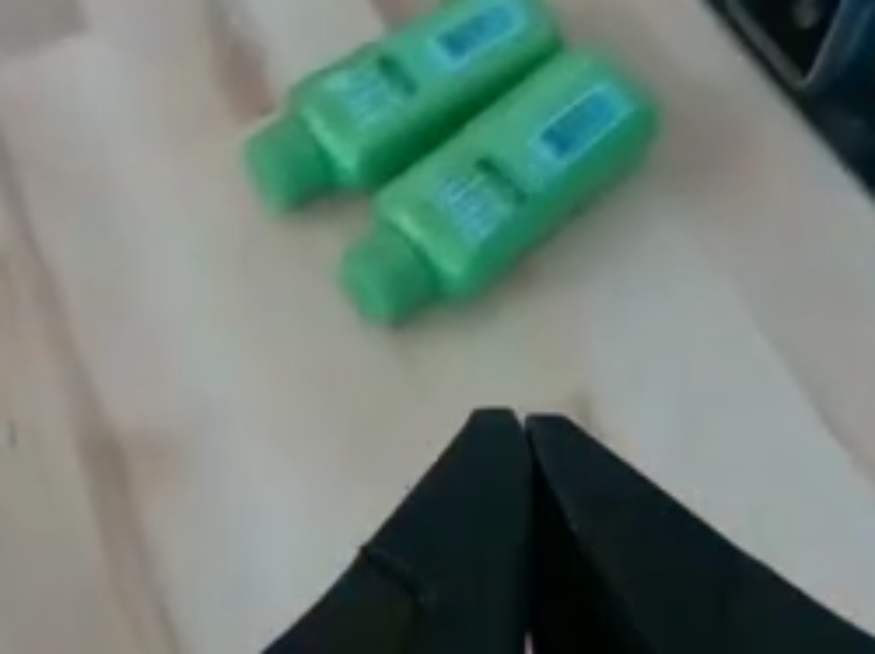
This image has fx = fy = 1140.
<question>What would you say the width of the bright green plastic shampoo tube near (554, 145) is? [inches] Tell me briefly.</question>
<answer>Around 1.4 inches across.</answer>
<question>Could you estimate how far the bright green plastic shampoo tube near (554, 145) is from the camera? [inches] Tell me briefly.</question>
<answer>Maybe 12.3 inches.</answer>
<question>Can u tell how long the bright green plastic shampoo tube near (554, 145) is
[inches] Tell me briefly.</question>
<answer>I make the bright green plastic shampoo tube near (554, 145) about 3.9 inches.</answer>
